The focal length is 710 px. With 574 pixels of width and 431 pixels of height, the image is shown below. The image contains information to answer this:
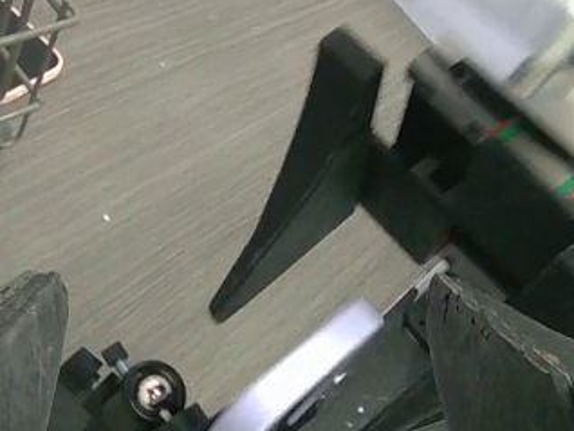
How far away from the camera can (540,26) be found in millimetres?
154

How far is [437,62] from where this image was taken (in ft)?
0.726

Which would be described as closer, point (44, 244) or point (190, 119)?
point (44, 244)

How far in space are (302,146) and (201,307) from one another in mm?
293

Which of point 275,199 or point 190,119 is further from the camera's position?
point 190,119

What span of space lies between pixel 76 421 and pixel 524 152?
23.5 centimetres

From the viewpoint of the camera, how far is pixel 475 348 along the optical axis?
119 millimetres

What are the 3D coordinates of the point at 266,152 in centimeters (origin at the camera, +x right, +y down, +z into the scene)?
(-1.9, -5.6, 62.7)

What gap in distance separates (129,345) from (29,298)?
358 mm

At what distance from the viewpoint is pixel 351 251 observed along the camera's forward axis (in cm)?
61.8

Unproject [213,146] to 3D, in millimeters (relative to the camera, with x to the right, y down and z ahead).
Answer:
(-62, -58, 599)

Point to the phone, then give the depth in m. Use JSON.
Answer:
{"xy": [268, 403], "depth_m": 0.201}

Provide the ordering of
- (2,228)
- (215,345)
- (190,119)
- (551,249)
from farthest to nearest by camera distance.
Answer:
(190,119)
(215,345)
(2,228)
(551,249)

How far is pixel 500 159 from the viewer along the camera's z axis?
20.5 centimetres

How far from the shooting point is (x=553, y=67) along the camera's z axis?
158 millimetres

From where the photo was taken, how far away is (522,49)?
0.157 m

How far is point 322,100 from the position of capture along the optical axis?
229 mm

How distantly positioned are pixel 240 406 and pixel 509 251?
3.80 inches
